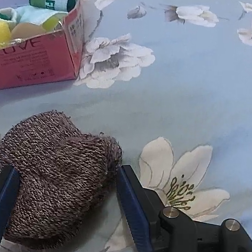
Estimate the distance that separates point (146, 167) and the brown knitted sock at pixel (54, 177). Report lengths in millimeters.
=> About 57 mm apart.
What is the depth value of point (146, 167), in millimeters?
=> Around 132 mm.
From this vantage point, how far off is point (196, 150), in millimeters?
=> Point (196, 150) sits about 137 mm away.
